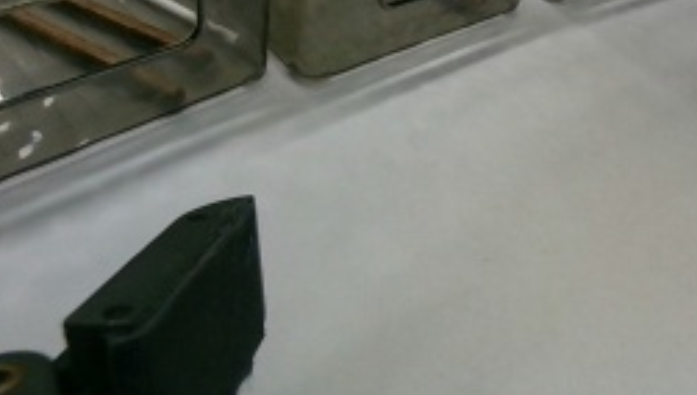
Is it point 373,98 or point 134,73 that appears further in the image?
point 373,98

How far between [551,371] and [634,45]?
0.225 meters

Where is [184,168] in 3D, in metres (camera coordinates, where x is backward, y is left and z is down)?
(-0.229, 0.058, -0.011)

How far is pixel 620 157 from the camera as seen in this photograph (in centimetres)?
26.8

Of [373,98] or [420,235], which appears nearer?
[420,235]

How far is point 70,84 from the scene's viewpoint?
202mm

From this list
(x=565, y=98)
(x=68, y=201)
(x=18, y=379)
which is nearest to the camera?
(x=18, y=379)

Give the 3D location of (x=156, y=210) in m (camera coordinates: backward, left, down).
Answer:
(-0.216, 0.064, 0.004)

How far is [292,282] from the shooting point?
20.4cm

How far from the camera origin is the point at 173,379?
75mm

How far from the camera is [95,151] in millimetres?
228

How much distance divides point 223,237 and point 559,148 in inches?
8.31

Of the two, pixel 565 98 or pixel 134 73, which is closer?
pixel 134 73

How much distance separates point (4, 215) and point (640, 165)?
0.826ft

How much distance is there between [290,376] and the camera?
0.184 metres

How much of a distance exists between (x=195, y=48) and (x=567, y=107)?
174 mm

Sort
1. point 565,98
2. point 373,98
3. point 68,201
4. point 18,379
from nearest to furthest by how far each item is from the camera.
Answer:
point 18,379, point 68,201, point 373,98, point 565,98

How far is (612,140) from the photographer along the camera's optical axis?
0.274m

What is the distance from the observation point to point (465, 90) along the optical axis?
11.09 inches

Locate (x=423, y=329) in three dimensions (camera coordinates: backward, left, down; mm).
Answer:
(-198, -25, 43)

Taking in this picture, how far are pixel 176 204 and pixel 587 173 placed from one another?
170mm

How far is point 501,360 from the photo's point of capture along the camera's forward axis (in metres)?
0.194
